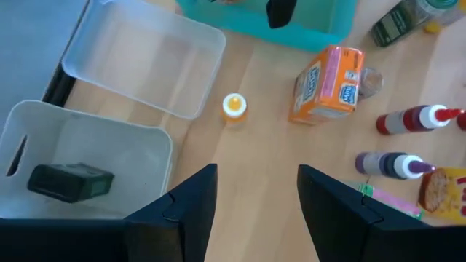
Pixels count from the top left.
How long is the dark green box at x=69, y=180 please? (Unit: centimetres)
9.2 centimetres
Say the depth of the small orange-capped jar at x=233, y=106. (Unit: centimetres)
26.7 centimetres
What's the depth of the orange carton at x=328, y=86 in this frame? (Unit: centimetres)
24.8 centimetres
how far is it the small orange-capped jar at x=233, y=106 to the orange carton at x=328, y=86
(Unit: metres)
0.104 metres
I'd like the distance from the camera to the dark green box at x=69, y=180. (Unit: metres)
0.268 metres
